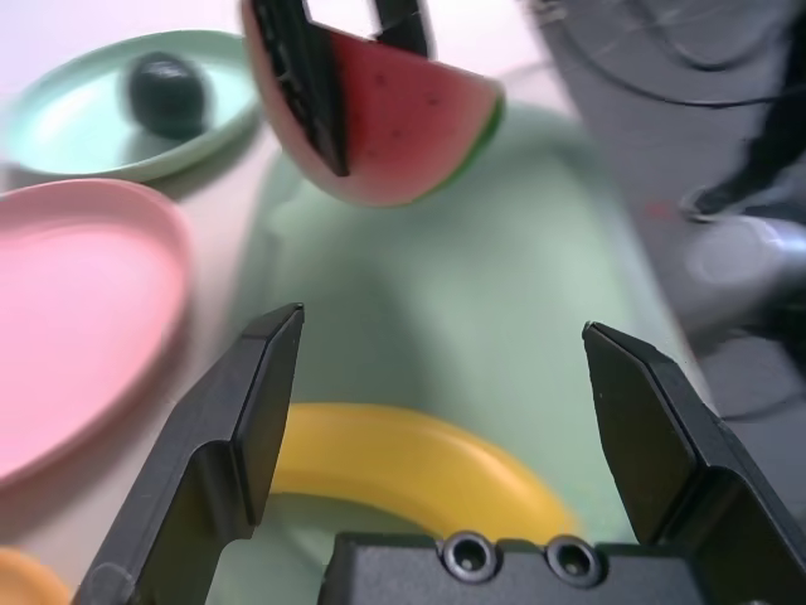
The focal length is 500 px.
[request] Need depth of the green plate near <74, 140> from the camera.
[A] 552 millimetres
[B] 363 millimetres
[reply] [B] 363 millimetres
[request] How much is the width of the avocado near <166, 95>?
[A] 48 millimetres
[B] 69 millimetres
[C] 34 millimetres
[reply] [A] 48 millimetres
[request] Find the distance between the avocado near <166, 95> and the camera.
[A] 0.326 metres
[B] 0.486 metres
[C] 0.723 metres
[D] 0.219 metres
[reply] [A] 0.326 metres
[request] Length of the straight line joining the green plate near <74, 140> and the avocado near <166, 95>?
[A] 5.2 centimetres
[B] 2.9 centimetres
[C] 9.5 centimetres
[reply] [C] 9.5 centimetres
